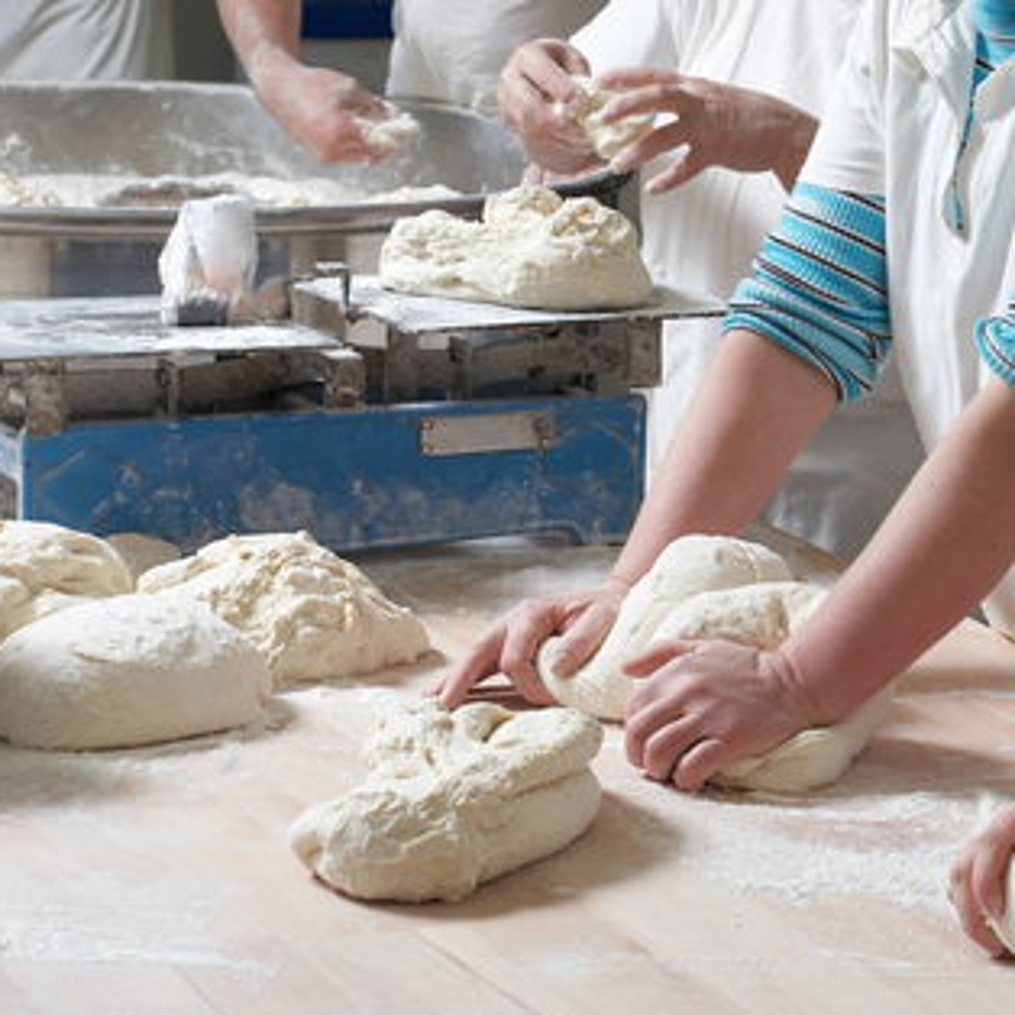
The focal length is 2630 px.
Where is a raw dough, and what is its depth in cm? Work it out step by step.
Pixel: (454, 800)
Edge pixels: (302, 858), (602, 738)
Size in pixels = √((602 − 302)² + (858 − 738)²) = 323 px
True size ≈ 23.6 cm
Distance from the camera = focal length × true size ÷ size in pixels = 2630 × 23.6 ÷ 323 = 192.2 cm
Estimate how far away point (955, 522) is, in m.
2.156
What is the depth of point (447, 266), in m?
2.623
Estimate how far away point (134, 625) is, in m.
2.144
